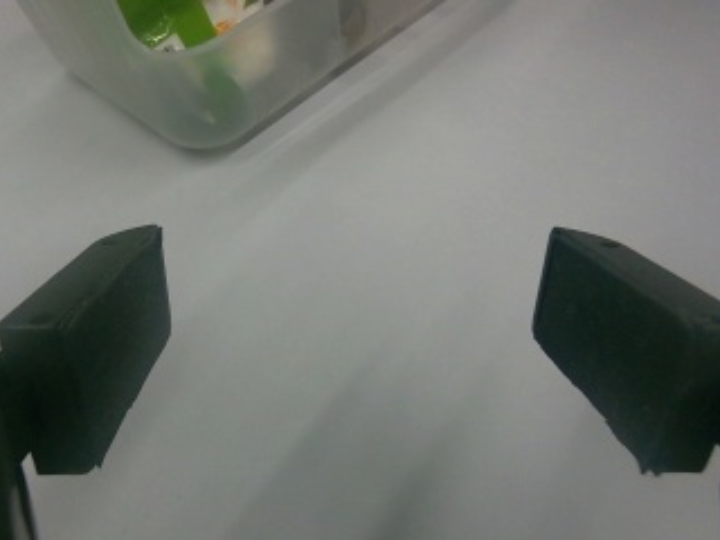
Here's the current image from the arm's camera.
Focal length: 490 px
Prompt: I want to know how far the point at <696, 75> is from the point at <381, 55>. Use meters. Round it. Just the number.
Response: 0.14

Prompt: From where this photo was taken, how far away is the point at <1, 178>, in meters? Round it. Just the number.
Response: 0.20

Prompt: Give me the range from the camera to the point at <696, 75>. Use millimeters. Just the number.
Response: 231

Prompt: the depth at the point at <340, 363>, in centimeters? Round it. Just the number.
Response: 15

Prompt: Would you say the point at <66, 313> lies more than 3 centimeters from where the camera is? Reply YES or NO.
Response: YES

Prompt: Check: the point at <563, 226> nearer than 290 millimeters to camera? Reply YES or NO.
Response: YES

